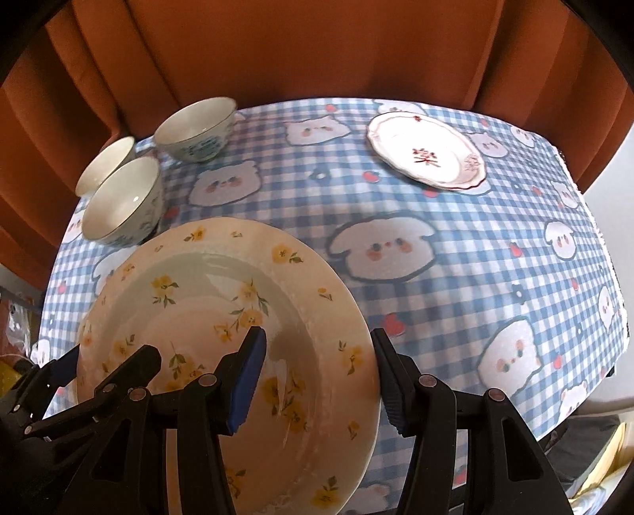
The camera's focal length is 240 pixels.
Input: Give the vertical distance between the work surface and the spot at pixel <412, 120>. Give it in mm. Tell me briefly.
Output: It's 27 millimeters up.
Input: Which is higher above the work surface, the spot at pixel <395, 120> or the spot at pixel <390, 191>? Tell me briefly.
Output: It's the spot at pixel <395, 120>.
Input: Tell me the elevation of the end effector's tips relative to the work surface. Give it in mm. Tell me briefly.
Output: I'd estimate 79 millimeters.
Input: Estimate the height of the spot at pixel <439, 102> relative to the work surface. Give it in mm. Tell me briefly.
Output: It's 18 millimeters up.
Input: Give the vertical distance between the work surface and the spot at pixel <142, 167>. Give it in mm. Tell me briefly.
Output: It's 65 millimeters up.
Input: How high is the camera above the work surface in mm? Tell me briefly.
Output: It's 212 millimeters up.
